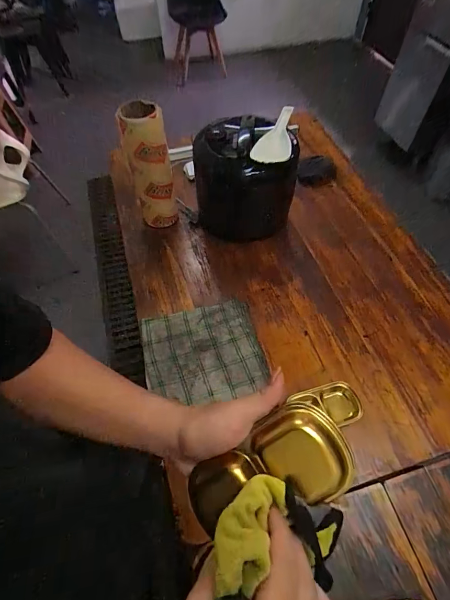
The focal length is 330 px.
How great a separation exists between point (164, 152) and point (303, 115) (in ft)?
2.96

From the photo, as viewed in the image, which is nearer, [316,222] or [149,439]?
[149,439]

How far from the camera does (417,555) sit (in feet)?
1.85

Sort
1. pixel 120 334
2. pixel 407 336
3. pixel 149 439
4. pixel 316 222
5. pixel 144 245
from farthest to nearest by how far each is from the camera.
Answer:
pixel 316 222 > pixel 144 245 > pixel 407 336 > pixel 120 334 > pixel 149 439

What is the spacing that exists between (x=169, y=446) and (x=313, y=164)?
1042 millimetres

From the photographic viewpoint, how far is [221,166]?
0.84 meters

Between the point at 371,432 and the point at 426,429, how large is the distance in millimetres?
114

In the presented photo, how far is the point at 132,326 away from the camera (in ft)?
2.34

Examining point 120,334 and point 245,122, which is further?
point 245,122

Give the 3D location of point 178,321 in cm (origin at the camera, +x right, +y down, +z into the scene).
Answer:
(-11.6, 5.4, 82.2)

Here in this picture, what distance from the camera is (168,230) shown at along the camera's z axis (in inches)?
40.24

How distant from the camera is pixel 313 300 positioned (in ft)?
2.85

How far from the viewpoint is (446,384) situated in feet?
2.45

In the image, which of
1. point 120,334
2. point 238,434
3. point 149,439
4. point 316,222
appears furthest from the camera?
point 316,222

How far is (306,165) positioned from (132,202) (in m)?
0.59

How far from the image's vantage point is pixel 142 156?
2.674 feet

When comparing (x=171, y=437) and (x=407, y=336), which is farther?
(x=407, y=336)

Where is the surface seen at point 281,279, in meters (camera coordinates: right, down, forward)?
(0.151, -0.054, 0.885)

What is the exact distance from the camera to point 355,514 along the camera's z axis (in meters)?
0.60

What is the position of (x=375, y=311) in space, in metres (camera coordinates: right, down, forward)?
(0.383, 0.030, 0.845)

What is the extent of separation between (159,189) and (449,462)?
35.76 inches

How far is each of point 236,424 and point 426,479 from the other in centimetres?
56.0

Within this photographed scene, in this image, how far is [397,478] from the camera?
0.63 metres
